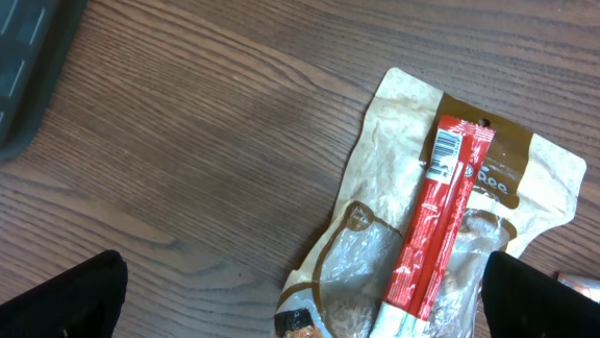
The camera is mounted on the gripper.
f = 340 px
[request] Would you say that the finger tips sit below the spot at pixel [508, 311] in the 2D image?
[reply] no
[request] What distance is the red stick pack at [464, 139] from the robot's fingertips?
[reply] 164 mm
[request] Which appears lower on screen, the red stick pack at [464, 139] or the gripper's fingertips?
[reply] the gripper's fingertips
